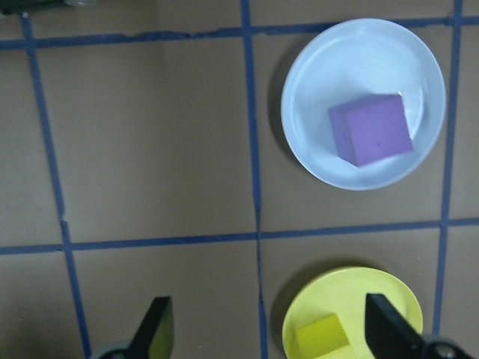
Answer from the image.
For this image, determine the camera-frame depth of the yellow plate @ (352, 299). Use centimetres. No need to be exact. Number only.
46
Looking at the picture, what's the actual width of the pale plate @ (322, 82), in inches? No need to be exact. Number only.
7
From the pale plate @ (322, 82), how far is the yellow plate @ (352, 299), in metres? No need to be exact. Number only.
0.28
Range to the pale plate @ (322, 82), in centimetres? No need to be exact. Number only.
39
